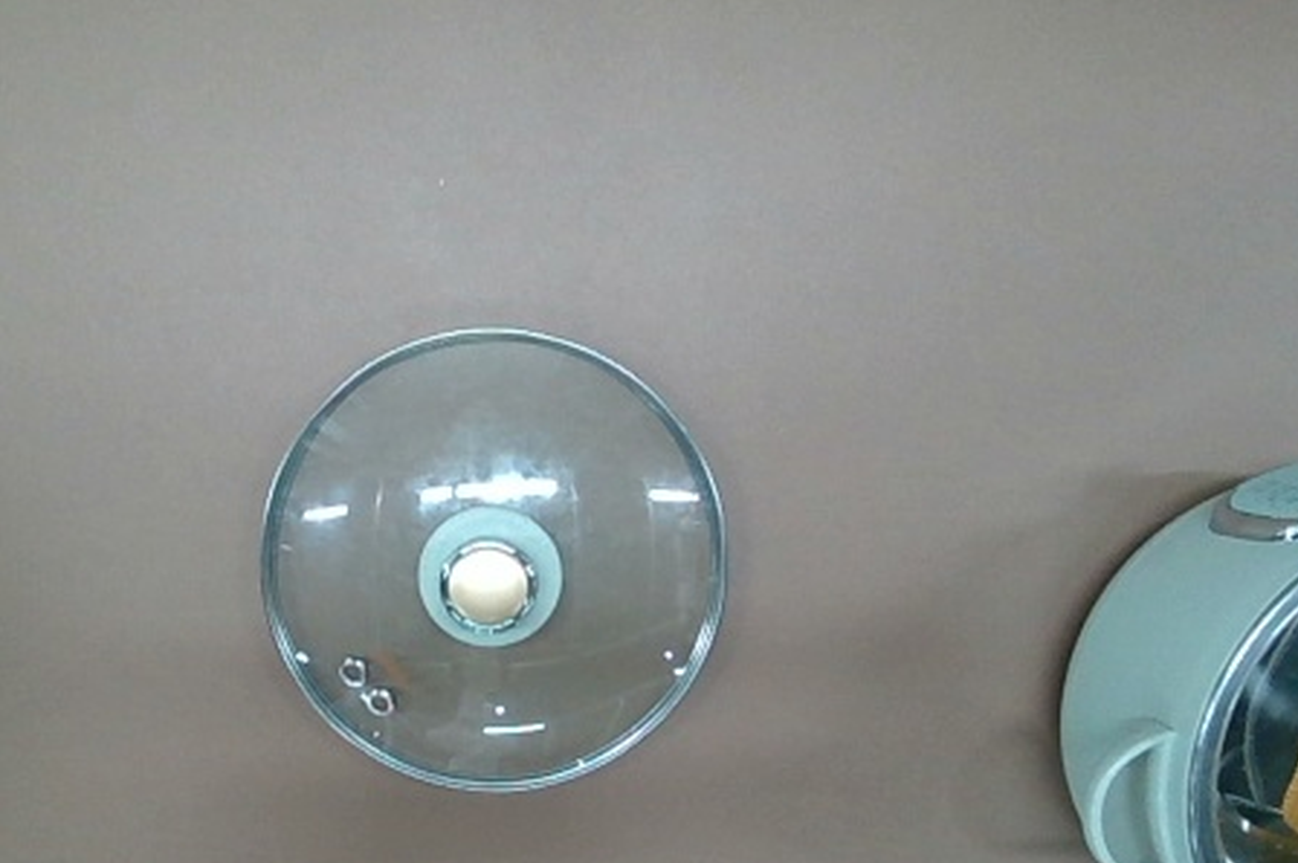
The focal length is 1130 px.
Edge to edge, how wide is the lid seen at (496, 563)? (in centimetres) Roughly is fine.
Approximately 24 centimetres.
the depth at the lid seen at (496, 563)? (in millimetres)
Roughly 544 millimetres.
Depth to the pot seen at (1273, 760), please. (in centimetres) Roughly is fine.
Approximately 51 centimetres.
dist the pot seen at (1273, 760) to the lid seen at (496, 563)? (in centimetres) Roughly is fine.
My estimate is 37 centimetres.
